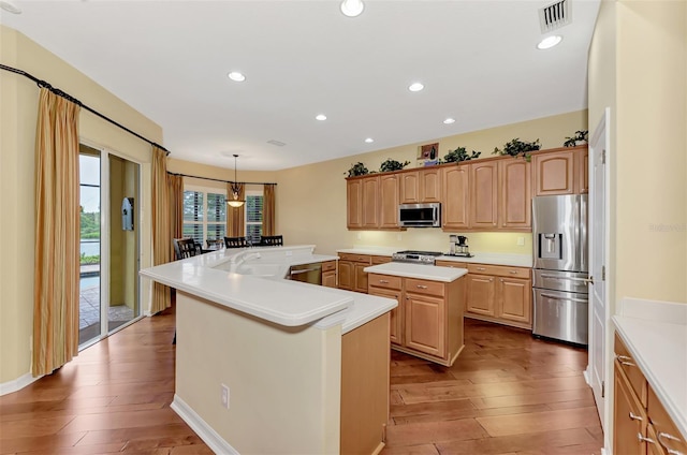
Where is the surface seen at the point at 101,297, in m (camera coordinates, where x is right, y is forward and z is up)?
(-2.94, 3.40, -0.85)

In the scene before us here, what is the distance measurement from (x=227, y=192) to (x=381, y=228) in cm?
442

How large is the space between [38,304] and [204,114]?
107 inches

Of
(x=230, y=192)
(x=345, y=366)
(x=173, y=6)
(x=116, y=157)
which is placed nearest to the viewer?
(x=345, y=366)

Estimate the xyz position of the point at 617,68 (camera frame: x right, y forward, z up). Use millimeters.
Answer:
(1498, 1526, 870)

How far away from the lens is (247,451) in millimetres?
1526

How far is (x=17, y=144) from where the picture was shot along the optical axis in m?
2.29

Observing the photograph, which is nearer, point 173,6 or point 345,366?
point 345,366

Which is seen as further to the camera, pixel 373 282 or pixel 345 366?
pixel 373 282

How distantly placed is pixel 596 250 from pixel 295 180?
6330 mm

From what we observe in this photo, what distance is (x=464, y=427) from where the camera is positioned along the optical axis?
192cm

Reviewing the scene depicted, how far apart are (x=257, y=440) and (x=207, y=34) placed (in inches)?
110

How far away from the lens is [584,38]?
2.26m

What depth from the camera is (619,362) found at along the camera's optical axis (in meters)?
1.40

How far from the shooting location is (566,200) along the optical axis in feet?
10.8

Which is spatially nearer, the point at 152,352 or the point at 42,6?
the point at 42,6

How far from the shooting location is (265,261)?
3701 millimetres

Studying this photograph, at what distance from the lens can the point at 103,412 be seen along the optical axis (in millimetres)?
2066

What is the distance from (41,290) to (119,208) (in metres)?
1.73

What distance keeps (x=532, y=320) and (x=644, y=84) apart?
294cm

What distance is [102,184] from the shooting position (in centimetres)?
340

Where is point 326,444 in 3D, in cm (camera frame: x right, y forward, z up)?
(-7, 122, -95)

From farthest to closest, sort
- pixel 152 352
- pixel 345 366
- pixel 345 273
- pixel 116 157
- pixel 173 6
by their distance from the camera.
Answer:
1. pixel 345 273
2. pixel 116 157
3. pixel 152 352
4. pixel 173 6
5. pixel 345 366
